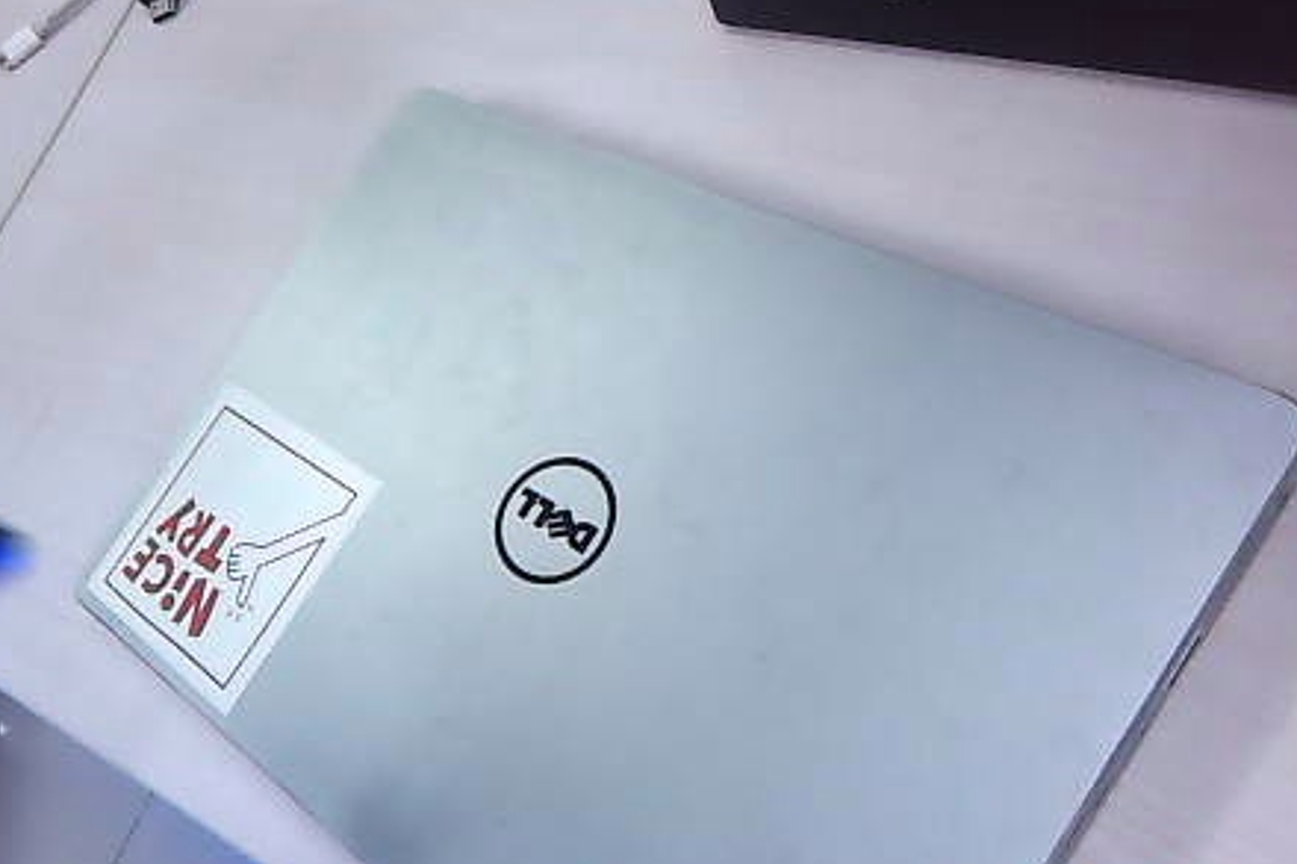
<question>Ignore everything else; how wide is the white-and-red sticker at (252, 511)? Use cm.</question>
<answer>9.5 cm</answer>
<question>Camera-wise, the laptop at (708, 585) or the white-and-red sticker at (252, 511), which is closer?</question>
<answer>The laptop</answer>
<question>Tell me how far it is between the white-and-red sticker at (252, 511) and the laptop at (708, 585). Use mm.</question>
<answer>170 mm</answer>
